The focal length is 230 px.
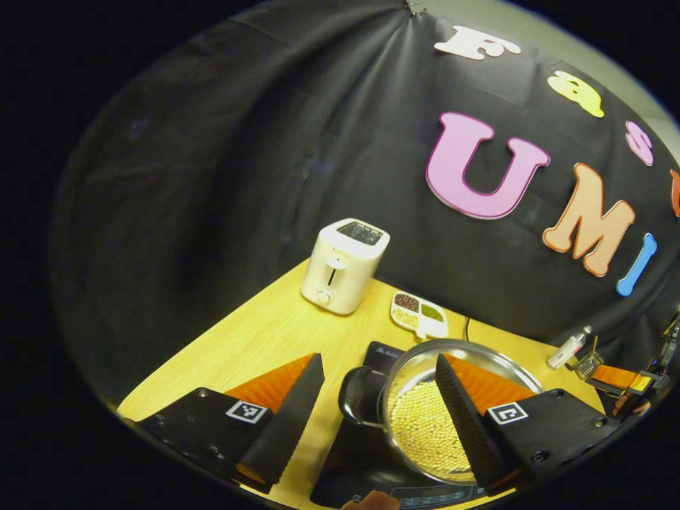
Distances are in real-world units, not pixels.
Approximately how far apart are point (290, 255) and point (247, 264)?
5.70 inches

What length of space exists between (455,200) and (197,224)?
2.113 feet

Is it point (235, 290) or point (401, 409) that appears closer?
point (401, 409)

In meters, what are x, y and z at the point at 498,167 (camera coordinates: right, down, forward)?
(0.397, -0.266, 0.439)

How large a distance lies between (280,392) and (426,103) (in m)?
0.710

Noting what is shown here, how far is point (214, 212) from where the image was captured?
0.496 meters

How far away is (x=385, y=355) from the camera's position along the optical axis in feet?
1.004

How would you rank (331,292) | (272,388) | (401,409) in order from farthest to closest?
(331,292) > (401,409) > (272,388)

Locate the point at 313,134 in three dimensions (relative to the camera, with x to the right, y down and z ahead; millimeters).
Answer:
(-91, -387, 564)

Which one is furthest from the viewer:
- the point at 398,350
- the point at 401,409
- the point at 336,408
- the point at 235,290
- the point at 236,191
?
the point at 235,290

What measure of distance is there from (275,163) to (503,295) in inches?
30.60

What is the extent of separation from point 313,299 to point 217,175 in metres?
0.383

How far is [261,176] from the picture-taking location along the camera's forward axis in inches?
22.01

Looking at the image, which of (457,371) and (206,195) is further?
(206,195)

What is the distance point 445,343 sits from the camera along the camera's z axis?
0.795 feet

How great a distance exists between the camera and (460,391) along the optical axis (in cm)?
8.4

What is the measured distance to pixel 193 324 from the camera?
55.6 centimetres

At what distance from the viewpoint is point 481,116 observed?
16.02 inches

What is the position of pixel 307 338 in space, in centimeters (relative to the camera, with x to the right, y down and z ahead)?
(-5.9, 15.7, 35.6)

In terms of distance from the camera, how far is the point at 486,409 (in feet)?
0.191

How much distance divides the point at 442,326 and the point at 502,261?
26.8cm

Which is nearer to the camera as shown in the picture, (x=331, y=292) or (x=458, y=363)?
(x=458, y=363)

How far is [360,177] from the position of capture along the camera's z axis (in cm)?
59.1
